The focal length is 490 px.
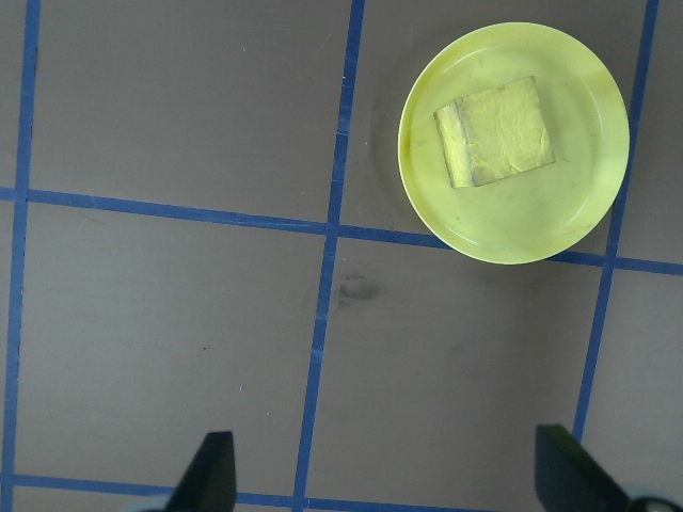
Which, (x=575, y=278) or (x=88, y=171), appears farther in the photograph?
(x=575, y=278)

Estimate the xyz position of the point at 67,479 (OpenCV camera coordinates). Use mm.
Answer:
(-233, 188, 411)

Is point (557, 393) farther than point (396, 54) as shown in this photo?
Yes

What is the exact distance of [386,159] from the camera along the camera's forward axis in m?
0.395

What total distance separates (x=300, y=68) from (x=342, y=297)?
0.602 ft

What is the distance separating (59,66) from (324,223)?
0.233 meters

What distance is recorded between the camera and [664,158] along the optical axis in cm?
41.0

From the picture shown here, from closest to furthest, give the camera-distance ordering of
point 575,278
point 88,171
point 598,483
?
point 598,483
point 88,171
point 575,278

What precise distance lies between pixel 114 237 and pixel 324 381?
0.674ft

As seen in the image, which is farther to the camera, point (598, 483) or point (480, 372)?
point (480, 372)

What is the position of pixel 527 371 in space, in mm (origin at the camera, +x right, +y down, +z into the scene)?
(157, 100, 425)

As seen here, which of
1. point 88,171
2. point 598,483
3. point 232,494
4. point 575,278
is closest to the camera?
point 598,483

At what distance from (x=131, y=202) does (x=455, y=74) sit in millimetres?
272

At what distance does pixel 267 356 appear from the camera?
409 mm

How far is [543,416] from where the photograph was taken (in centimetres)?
43.2

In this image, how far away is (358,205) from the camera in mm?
398

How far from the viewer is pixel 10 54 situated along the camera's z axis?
1.205ft

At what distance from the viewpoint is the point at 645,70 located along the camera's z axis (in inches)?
15.73

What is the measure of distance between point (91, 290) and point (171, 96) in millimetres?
166

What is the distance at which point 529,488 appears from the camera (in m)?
0.439

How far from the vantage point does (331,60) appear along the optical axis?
38.3 centimetres

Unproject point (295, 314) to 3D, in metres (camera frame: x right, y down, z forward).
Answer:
(-0.042, 0.048, 0.406)

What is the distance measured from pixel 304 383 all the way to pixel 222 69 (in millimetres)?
260
